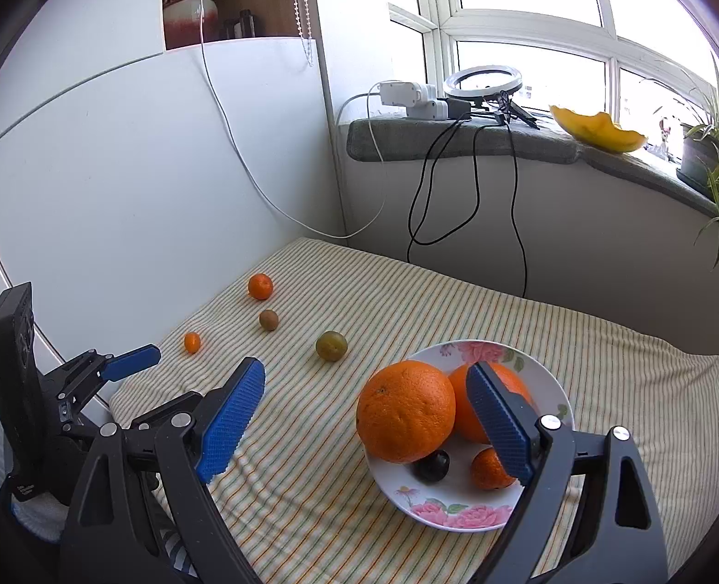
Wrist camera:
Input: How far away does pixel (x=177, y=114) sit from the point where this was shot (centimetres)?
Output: 26.6
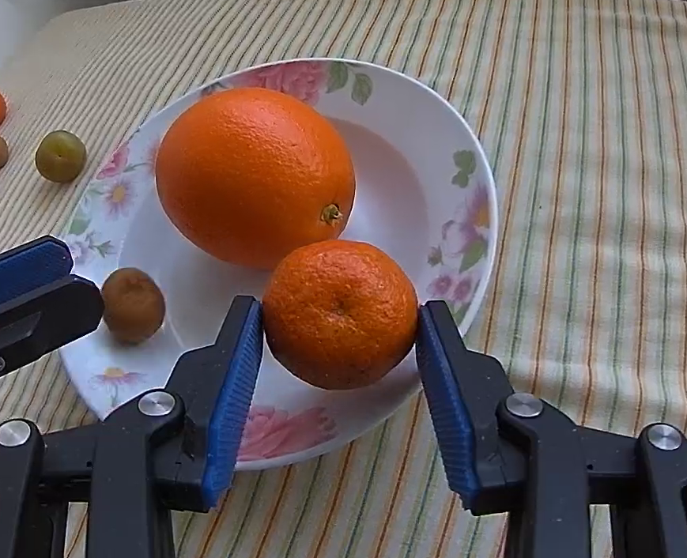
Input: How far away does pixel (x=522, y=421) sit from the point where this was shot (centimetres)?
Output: 7.8
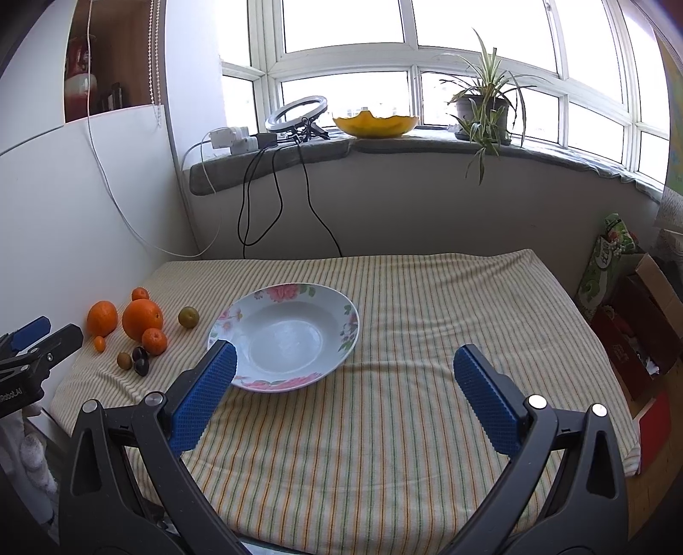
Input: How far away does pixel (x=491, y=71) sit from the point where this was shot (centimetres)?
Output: 40.4
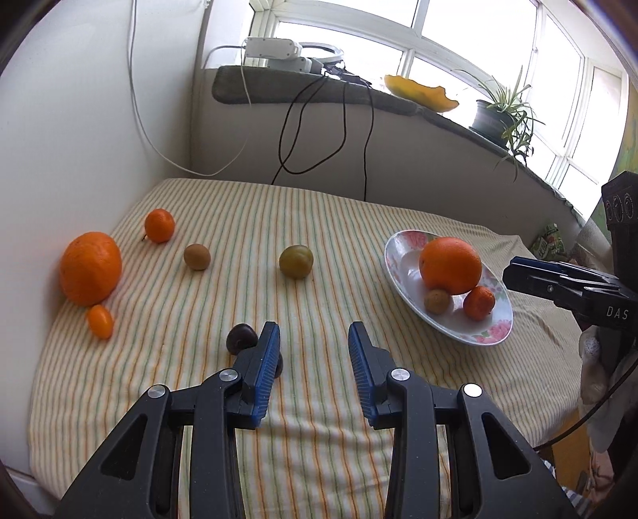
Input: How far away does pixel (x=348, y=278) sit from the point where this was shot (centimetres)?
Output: 25.3
